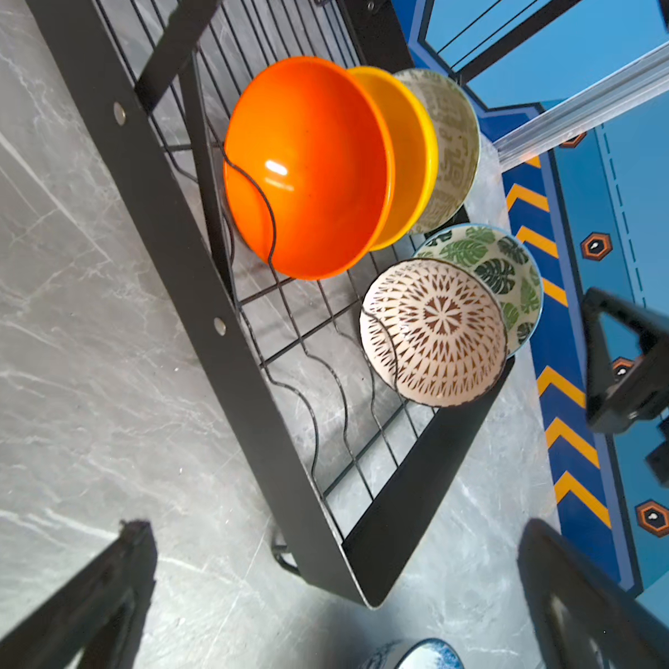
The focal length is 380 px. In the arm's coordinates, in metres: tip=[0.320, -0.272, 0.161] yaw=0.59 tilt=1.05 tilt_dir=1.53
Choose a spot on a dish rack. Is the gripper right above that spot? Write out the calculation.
Dish rack: at (355, 456)
Where the gripper would land: (141, 499)
Offset right in the picture: about 0.156 m
Offset up in the picture: about 0.019 m
Picture right, in the arm's axes = (cos(yaw), sin(yaw)) = (cos(0.59), sin(0.59)) = (0.831, 0.556)
Picture up, in the arm's axes = (-sin(yaw), cos(yaw)) = (-0.556, 0.831)
Move = offset right * picture right + offset up * picture up = 0.156 * (0.831, 0.556) + 0.019 * (-0.556, 0.831) = (0.119, 0.103) m
New position = tip + move = (0.320, -0.272) + (0.119, 0.103) = (0.439, -0.169) m
Distance to move = sqrt(0.119^2 + 0.103^2) = 0.157 m
Lined up (within 0.02 m)? 0.157 >= 0.02, so no
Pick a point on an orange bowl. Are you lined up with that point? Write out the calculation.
Orange bowl: at (307, 140)
Where the gripper would land: (141, 499)
Offset right in the picture: about 0.043 m
Offset up in the picture: about 0.192 m
Picture right, in the arm's axes = (cos(yaw), sin(yaw)) = (cos(0.59), sin(0.59)) = (0.831, 0.556)
Picture up, in the arm's axes = (-sin(yaw), cos(yaw)) = (-0.556, 0.831)
Move = offset right * picture right + offset up * picture up = 0.043 * (0.831, 0.556) + 0.192 * (-0.556, 0.831) = (-0.071, 0.183) m
New position = tip + move = (0.320, -0.272) + (-0.071, 0.183) = (0.249, -0.089) m
Distance to move = sqrt((-0.071)^2 + 0.183^2) = 0.196 m
Lined up (within 0.02 m)? 0.196 >= 0.02, so no
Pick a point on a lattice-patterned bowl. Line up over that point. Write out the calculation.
Lattice-patterned bowl: at (434, 330)
Where the gripper would land: (141, 499)
Offset right in the picture: about 0.190 m
Offset up in the picture: about 0.112 m
Picture right, in the arm's axes = (cos(yaw), sin(yaw)) = (cos(0.59), sin(0.59)) = (0.831, 0.556)
Picture up, in the arm's axes = (-sin(yaw), cos(yaw)) = (-0.556, 0.831)
Move = offset right * picture right + offset up * picture up = 0.190 * (0.831, 0.556) + 0.112 * (-0.556, 0.831) = (0.096, 0.199) m
New position = tip + move = (0.320, -0.272) + (0.096, 0.199) = (0.416, -0.073) m
Distance to move = sqrt(0.096^2 + 0.199^2) = 0.221 m
Lined up before the move (within 0.02 m)? 0.221 >= 0.02, so no
